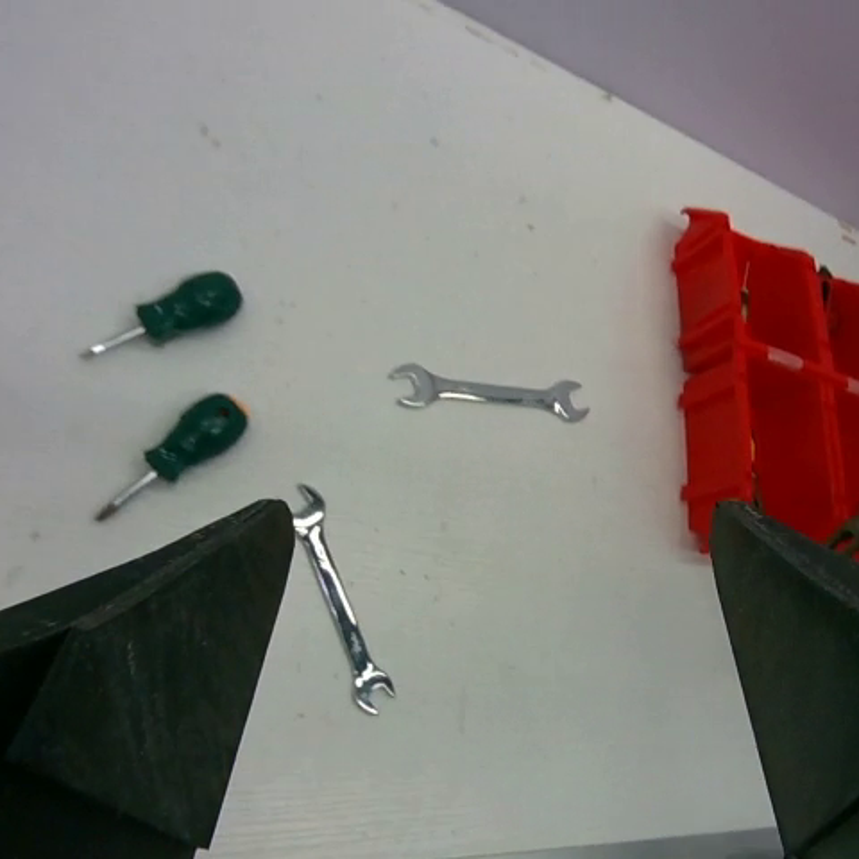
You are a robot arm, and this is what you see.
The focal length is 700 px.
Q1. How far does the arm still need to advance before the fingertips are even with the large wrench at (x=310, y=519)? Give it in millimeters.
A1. 158

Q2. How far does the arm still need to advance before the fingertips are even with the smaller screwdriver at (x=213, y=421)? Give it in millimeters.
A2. 179

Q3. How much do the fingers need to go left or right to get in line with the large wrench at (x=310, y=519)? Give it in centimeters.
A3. left by 13.1

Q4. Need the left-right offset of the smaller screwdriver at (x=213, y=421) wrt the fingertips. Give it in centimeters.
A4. left by 17.4

